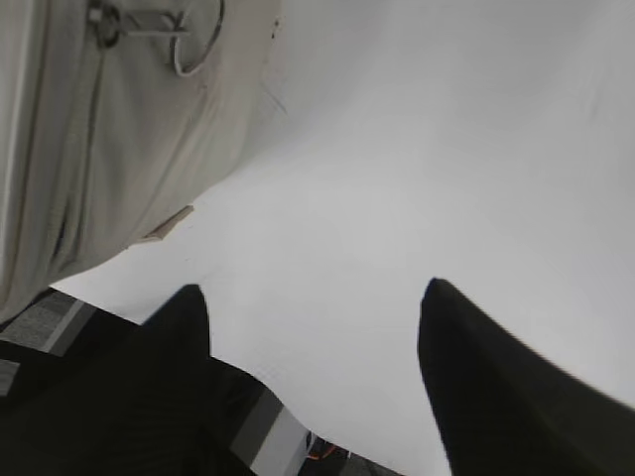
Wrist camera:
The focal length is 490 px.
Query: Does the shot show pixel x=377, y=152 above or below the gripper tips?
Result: above
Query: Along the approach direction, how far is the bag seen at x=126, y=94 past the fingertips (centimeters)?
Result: 4 cm
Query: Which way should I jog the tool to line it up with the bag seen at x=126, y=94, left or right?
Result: left
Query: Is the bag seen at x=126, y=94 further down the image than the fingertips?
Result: no
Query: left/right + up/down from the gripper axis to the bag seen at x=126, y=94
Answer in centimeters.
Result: 5 cm left, then 5 cm up
